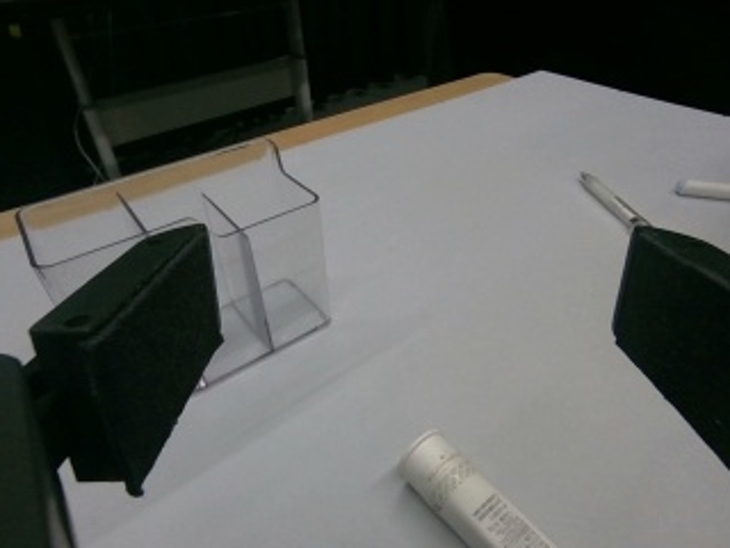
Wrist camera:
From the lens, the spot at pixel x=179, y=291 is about 0.086 metres away.
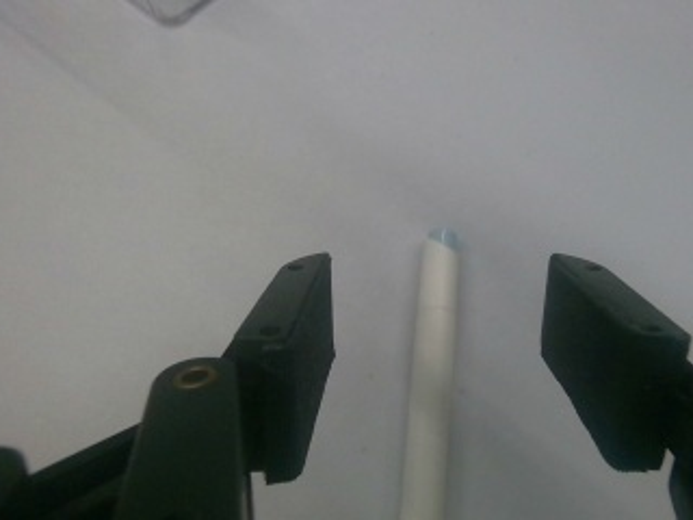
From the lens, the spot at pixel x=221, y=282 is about 0.165 metres away.
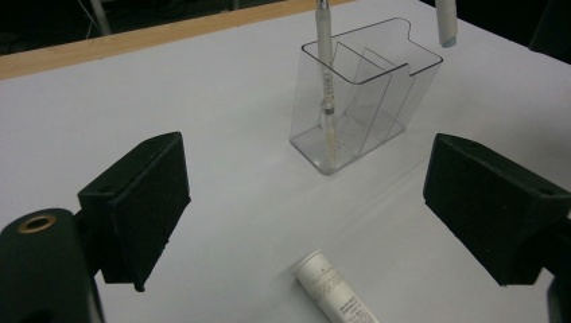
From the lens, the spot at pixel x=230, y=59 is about 0.396 metres away.
